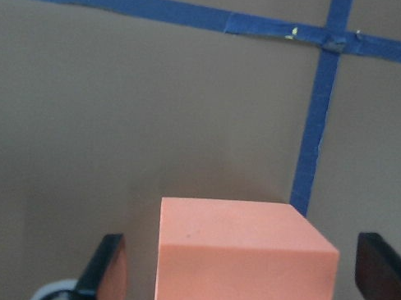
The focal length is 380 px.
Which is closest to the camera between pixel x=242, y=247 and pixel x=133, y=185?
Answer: Pixel x=242, y=247
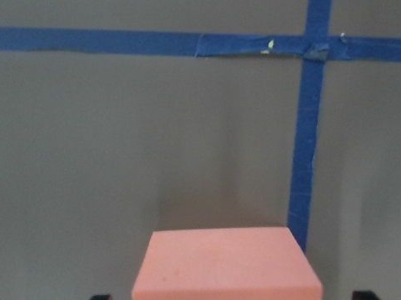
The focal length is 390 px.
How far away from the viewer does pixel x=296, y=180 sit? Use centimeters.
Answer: About 17.4 centimetres
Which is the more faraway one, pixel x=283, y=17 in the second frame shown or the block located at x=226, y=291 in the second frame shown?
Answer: Pixel x=283, y=17 in the second frame shown
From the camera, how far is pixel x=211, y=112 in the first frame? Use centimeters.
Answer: About 17.6 centimetres
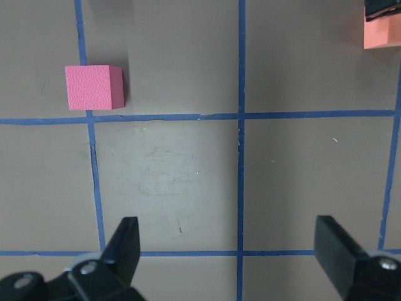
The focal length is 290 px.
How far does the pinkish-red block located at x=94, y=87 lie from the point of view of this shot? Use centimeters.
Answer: About 38.8 centimetres
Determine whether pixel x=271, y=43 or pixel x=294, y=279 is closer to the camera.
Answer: Pixel x=271, y=43
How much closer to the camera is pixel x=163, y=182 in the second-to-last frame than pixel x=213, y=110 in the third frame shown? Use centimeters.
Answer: 27.3 centimetres
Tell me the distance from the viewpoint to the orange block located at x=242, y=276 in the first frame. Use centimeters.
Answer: About 12.5 centimetres
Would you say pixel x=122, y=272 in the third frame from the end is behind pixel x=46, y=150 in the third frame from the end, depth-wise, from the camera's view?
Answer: No
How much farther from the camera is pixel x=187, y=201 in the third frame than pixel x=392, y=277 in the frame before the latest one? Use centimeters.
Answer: 30.2 centimetres
